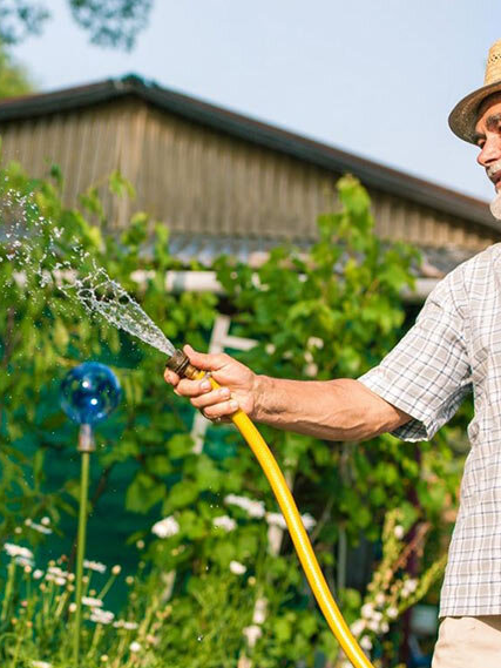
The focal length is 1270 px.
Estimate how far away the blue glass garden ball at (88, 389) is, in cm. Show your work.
Endpoints: (92, 361), (92, 426)
Physical size ≈ 20.8 cm
Size in the image = 426 − 361 = 65 px
Depth = focal length × physical size / size in the image = 1270 × 20.8 / 65 = 406.4 cm
